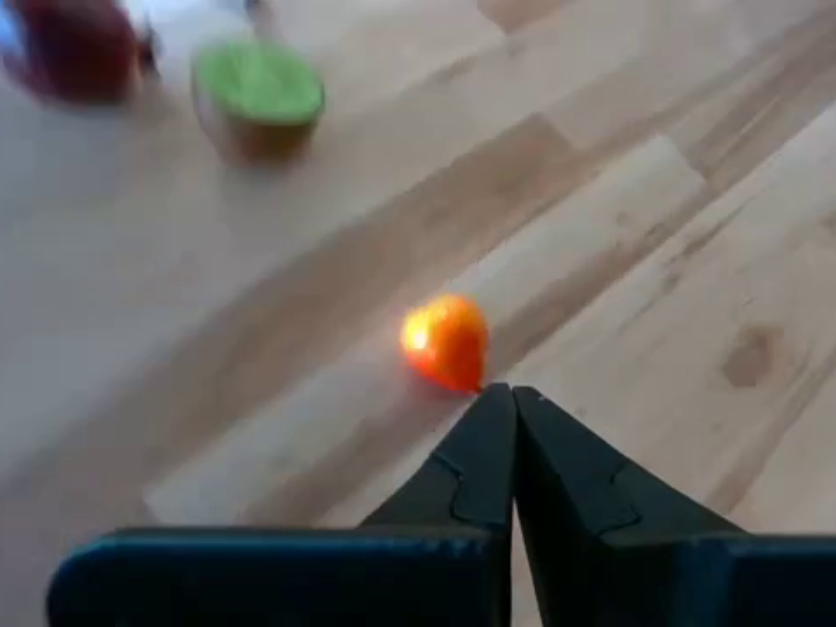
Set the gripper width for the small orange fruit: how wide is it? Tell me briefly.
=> Probably around 3.2 cm.
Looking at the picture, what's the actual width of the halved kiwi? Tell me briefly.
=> Close to 4.6 cm.
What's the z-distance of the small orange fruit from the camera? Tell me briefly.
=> 20.2 cm.
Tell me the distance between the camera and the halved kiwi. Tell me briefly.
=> 20.6 cm.
